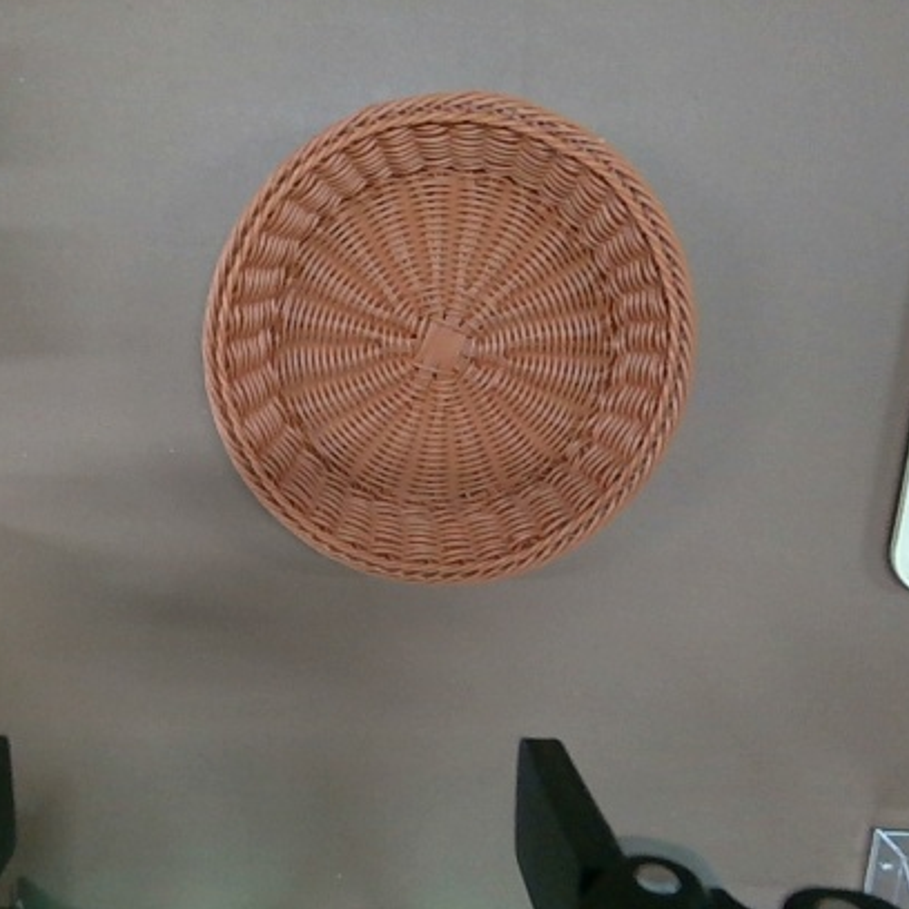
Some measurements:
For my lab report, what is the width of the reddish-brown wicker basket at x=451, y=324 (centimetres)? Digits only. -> 29
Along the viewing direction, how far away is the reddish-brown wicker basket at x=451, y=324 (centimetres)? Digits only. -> 55
